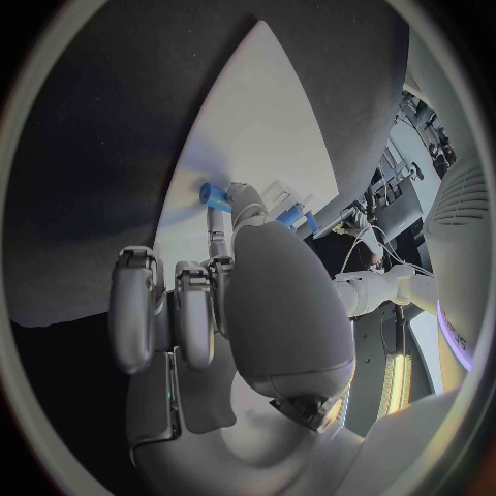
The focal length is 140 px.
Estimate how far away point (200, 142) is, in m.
0.076
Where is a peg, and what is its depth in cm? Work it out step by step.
Location: (215, 197)
Edges: (212, 206), (220, 189)
Apparent size = √((220 - 212)² + (206 - 189)²) = 19 px
Physical size ≈ 1.4 cm
Distance = focal length × physical size / apparent size = 140 × 1.4 / 19 = 10.3 cm
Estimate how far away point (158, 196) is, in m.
0.094
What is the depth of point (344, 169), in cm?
21.4
